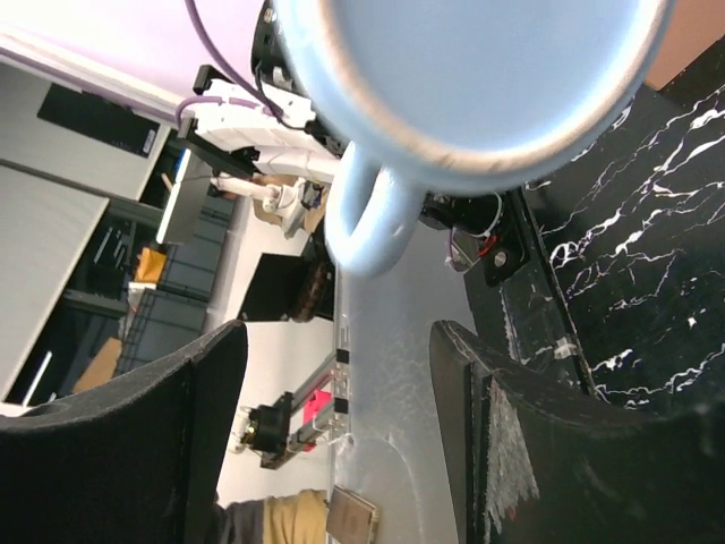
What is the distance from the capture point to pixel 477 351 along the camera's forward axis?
114mm

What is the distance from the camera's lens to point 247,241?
9.259 ft

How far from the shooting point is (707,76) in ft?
1.267

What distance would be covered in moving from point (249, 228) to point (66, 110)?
204.1cm

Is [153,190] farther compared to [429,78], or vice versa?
[153,190]

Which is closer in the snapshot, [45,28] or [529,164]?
[529,164]

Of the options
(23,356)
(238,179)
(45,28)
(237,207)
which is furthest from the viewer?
(237,207)

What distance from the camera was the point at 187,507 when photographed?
9.6cm

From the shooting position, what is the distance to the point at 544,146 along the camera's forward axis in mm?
110

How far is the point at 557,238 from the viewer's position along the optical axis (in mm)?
491

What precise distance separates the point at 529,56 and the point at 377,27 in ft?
0.127

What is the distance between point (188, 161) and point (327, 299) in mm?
800

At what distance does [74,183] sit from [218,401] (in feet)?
11.171

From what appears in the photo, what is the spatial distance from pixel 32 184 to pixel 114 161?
1.725 ft

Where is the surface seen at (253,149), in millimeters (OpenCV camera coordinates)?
(-133, -154, 538)

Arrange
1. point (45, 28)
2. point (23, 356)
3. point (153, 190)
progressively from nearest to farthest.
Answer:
point (45, 28) → point (23, 356) → point (153, 190)

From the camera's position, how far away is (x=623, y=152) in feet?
1.455

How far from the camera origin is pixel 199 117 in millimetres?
485

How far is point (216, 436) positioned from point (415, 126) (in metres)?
0.093

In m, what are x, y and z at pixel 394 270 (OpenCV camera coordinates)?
(0.060, -0.011, 0.851)

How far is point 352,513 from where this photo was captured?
27.95 inches

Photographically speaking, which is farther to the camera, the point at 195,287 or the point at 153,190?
the point at 153,190

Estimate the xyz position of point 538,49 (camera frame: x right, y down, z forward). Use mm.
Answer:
(43, -56, 109)
